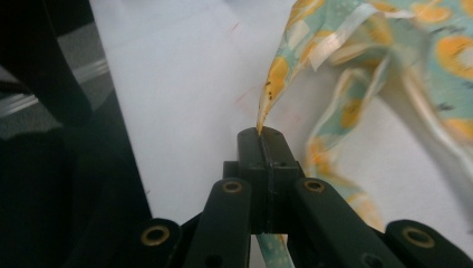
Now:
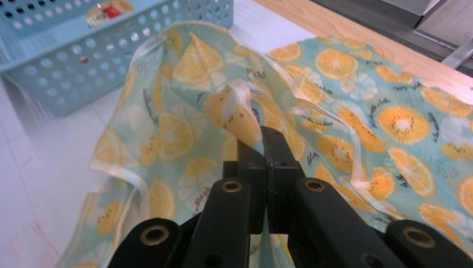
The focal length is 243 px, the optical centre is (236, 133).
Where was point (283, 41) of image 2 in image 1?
out of view
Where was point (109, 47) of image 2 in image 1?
out of view
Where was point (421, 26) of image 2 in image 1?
out of view
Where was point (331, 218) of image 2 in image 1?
on the gripper
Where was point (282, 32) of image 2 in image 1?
out of view
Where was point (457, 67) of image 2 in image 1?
out of view
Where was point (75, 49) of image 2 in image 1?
out of view
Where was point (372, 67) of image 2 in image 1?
out of view
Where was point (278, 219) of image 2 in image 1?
on the gripper
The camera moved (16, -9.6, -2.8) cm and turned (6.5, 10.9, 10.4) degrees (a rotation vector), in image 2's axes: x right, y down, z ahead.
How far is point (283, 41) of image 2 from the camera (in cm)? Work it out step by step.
Same point in image 1: out of view, so can't triangulate
Estimated depth ~ 34.8 cm
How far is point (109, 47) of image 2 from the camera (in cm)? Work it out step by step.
Same point in image 1: out of view, so can't triangulate
Estimated depth ~ 26.3 cm
